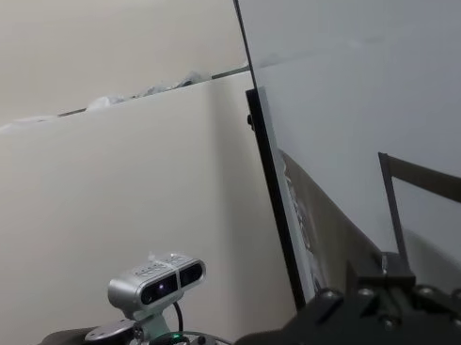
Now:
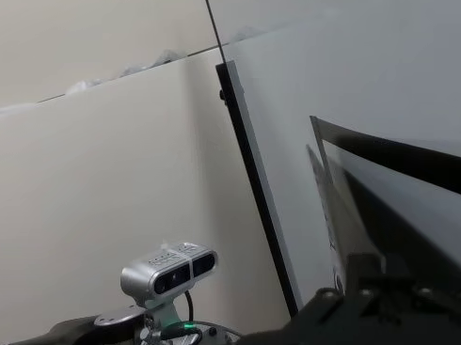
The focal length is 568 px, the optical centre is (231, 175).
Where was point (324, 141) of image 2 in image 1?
[393, 177]
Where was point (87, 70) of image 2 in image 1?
[109, 86]
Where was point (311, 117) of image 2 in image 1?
[380, 155]
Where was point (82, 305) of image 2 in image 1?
[90, 323]
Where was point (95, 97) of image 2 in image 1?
[118, 114]
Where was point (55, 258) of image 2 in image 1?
[66, 274]
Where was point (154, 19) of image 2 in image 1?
[179, 40]
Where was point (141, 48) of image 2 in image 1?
[164, 68]
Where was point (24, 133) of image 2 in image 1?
[44, 146]
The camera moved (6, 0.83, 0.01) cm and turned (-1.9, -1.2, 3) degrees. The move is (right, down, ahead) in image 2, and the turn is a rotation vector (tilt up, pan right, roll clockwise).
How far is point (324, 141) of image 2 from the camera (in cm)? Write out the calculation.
Match in image 1: (393, 177)
Lens distortion: small
With the camera's turn undone = (393, 177) rotated by (1.9, 1.2, -3) degrees = (405, 149)
Parallax in x = 405 − 324 = 81 px
Pixels from centre = 405 − 231 = 174 px
Depth = (focal length × move right − pixels from centre × move ahead) / parallax = (568 × 6 − 174 × 0.01) / 81 = (3408 − 1.74) / 81 = 3406.26 / 81 = 42.1 cm
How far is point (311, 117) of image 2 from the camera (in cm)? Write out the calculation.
Match in image 1: (380, 155)
Lens distortion: small
With the camera's turn undone = (380, 155) rotated by (1.9, 1.2, -3) degrees = (391, 128)
Parallax in x = 391 − 311 = 80 px
Pixels from centre = 391 − 231 = 160 px
Depth = (focal length × move right − pixels from centre × move ahead) / parallax = (568 × 6 − 160 × 0.01) / 80 = (3408 − 1.6) / 80 = 3406.4 / 80 = 42.6 cm
